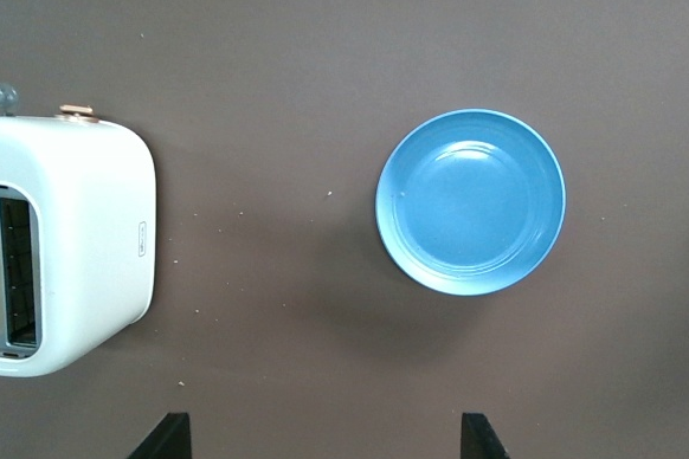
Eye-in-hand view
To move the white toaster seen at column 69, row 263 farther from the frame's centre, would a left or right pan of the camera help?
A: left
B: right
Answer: B
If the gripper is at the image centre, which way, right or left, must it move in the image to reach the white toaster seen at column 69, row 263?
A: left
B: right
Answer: A
